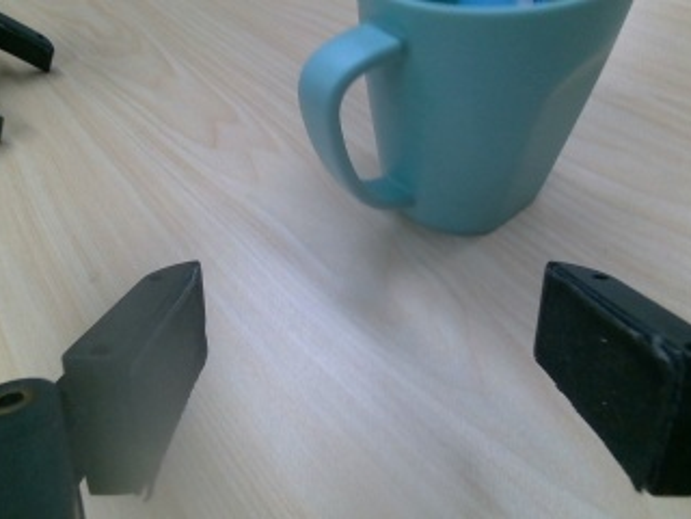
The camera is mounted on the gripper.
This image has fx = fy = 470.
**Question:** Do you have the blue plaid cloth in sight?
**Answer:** No.

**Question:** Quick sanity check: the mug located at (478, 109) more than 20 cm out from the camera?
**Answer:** No.

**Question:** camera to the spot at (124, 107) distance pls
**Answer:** That's 29.0 cm.

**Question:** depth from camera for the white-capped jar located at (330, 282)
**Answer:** I don't see a white-capped jar.

